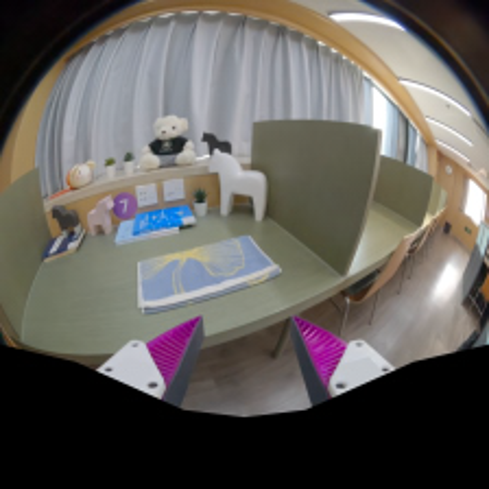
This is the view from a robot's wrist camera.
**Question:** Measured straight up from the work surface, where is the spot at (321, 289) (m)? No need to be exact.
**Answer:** ~0.00 m

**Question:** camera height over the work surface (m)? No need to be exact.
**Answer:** ~0.33 m

